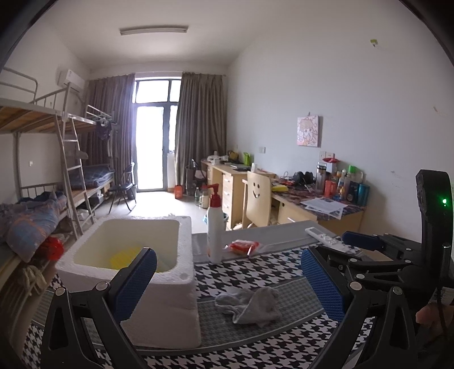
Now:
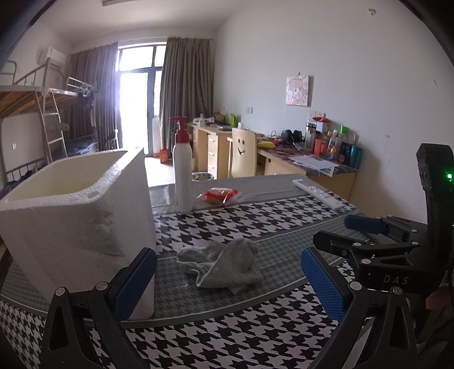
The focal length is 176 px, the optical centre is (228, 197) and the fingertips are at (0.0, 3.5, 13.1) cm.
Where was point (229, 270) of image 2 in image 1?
[257, 311]
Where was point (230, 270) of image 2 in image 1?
[258, 311]
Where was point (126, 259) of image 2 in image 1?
[196, 310]
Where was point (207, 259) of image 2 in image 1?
[240, 302]
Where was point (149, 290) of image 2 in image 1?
[196, 327]
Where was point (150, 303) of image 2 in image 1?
[197, 336]
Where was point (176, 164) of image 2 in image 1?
[209, 221]
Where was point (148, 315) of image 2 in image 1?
[196, 345]
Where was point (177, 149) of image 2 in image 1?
[211, 211]
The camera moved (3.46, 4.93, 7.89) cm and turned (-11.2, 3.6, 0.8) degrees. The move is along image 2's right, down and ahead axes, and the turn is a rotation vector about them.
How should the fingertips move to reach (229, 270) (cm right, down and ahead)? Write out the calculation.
Same point in image 1: (257, 311)
Lens distortion: too large to triangulate
Depth ≈ 21.3 cm
Right of the camera ≈ 0.2 cm
Down from the camera ≈ 9.4 cm
Offset = (right, down, depth) − fingertips = (0.2, 9.4, 21.3) − (0.0, 3.5, 13.1) = (0.2, 5.9, 8.2) cm
Between the fingers? no
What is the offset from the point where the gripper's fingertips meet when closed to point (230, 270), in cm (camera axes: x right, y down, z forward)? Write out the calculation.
Same point in image 1: (258, 311)
Lens distortion: too large to triangulate
Depth ≈ 21.3 cm
Right of the camera ≈ 0.2 cm
Down from the camera ≈ 9.4 cm
Offset = (right, down, depth) − fingertips = (0.2, 9.4, 21.3) − (0.0, 3.5, 13.1) = (0.2, 5.9, 8.2) cm
Between the fingers? no
